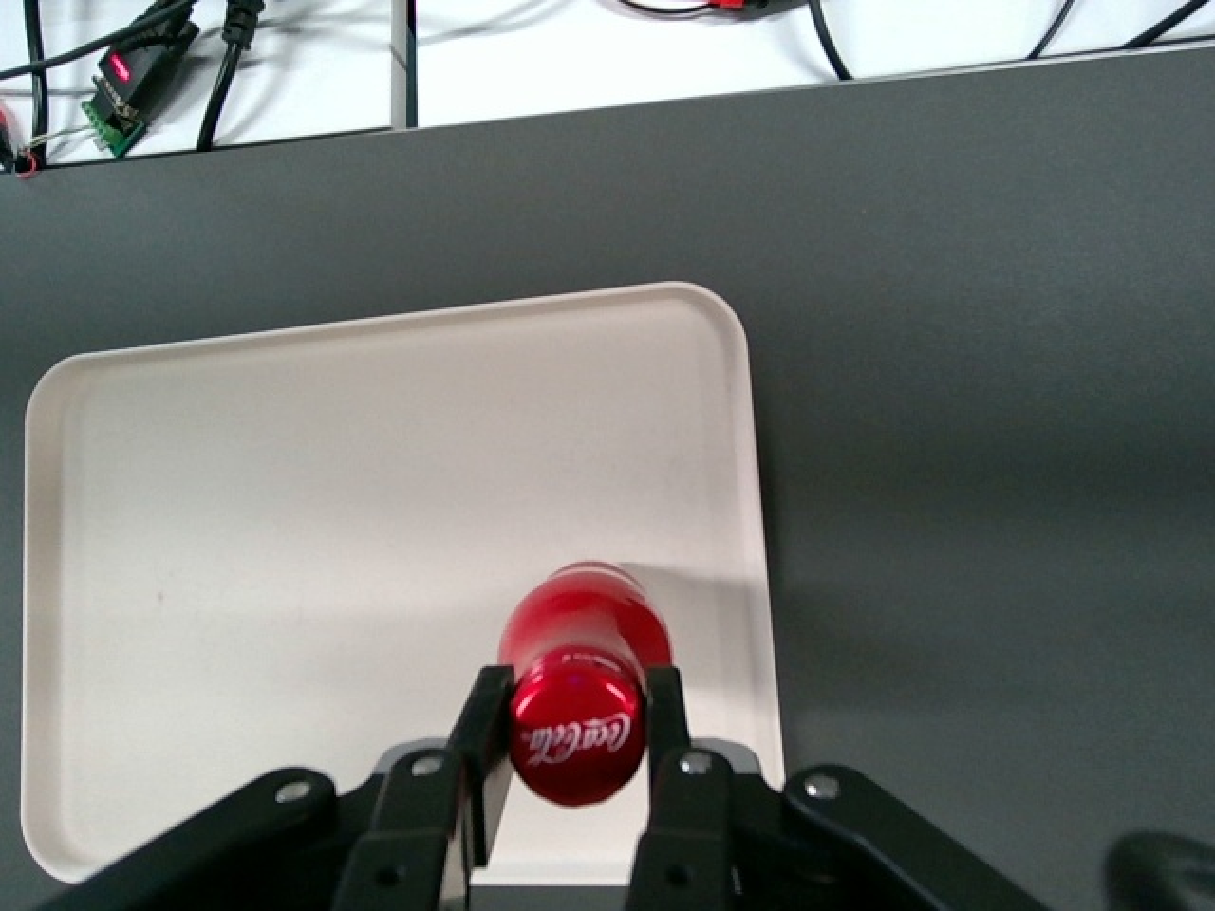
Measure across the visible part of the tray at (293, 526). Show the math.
Actual span ≈ 37.4 cm
Edge pixels: (26, 624), (762, 532)
Apparent span = √((762 - 26)² + (624 - 532)²) = 742 px
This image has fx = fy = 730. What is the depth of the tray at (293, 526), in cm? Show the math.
Distance = focal length · actual span / apparent span = 730 · 37.4 / 742 = 36.8 cm
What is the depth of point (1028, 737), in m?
0.306
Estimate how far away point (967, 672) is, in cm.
31.2
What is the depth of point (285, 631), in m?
0.356
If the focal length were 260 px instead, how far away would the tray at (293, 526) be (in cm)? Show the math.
Distance = focal length · actual span / apparent span = 260 · 37.4 / 742 = 13.1 cm
